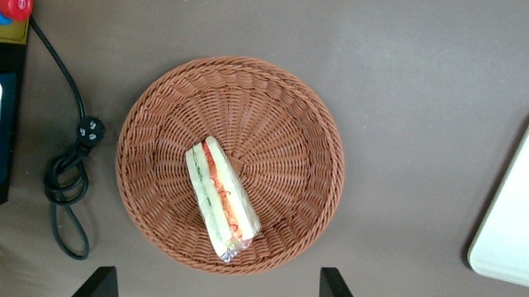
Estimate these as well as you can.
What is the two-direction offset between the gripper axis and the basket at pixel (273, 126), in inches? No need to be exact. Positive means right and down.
[+2, -2]

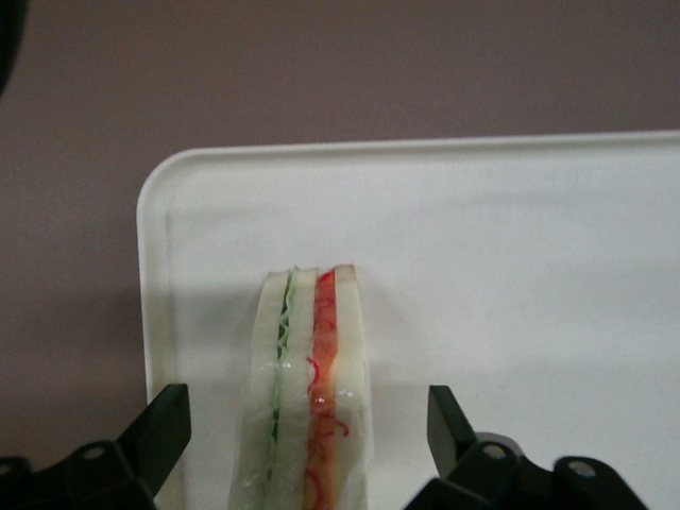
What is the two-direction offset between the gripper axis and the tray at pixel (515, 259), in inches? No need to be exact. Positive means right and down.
[+4, -2]

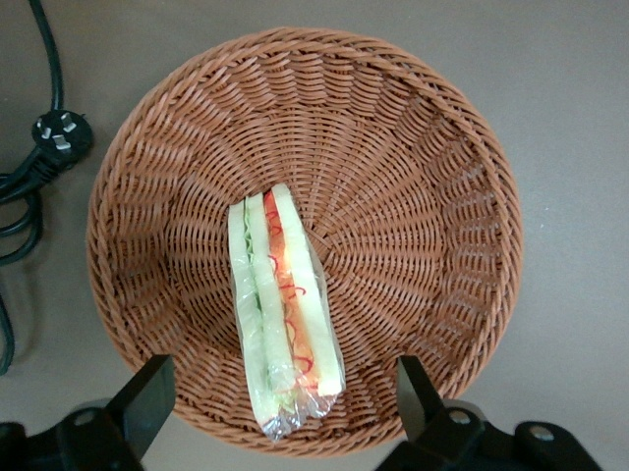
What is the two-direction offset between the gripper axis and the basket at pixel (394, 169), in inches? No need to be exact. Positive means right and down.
[+3, -3]

